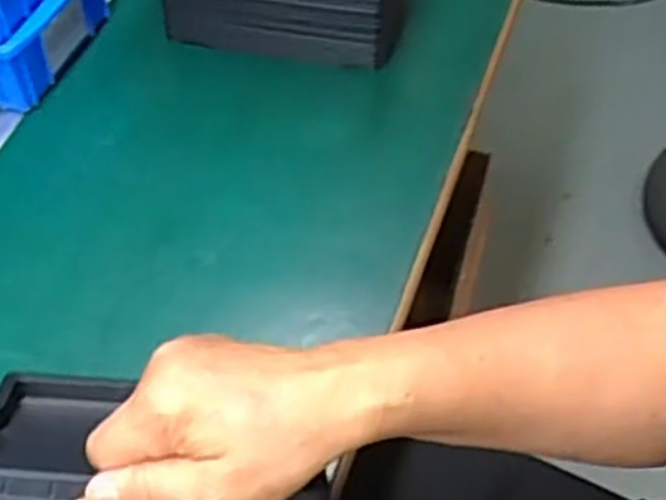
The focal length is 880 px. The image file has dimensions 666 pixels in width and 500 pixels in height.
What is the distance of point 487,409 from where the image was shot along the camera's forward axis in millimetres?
393

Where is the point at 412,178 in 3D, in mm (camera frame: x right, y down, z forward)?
(50, -48, 601)

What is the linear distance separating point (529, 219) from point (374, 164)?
884mm

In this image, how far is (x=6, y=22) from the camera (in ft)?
1.809

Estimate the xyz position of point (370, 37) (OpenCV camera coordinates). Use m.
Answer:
(0.023, -0.145, 0.614)

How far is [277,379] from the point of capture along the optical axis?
1.189ft

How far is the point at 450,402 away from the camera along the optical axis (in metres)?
0.383

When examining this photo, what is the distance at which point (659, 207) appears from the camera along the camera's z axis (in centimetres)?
148.5

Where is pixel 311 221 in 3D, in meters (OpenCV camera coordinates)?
(-0.015, -0.018, 0.570)

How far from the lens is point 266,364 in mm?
370

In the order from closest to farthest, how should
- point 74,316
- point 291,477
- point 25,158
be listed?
point 291,477 → point 74,316 → point 25,158

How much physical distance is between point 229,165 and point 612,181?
40.27 inches

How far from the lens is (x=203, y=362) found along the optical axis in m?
0.362

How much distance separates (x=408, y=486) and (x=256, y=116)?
0.267 m

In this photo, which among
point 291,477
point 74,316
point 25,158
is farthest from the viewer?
point 25,158

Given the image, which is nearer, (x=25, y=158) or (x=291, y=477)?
(x=291, y=477)

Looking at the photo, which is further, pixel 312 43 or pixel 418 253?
pixel 312 43

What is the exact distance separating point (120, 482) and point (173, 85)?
34.6 centimetres

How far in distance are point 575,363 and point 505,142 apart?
0.950 meters

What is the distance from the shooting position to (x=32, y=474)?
359 millimetres

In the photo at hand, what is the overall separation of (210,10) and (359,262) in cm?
21.5

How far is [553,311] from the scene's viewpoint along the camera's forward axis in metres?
0.438

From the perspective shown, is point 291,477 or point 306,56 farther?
point 306,56
